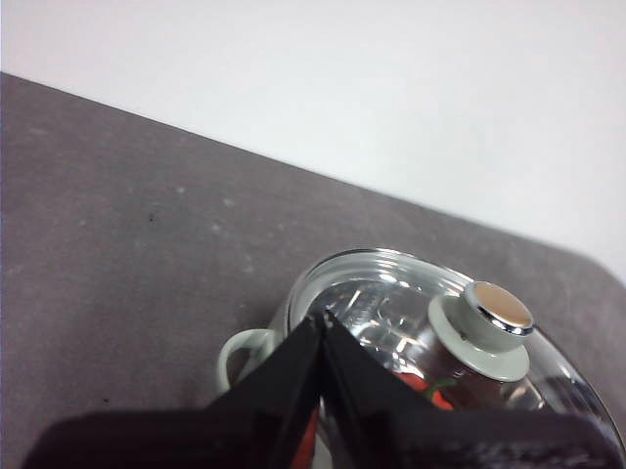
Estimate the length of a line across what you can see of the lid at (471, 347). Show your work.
True size ≈ 23.4 cm
Endpoints: (295, 285), (591, 389)
Apparent size = √((591 - 295)² + (389 - 285)²) = 314 px
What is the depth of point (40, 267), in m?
0.40
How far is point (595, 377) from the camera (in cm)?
65.1
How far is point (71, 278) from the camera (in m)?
0.40
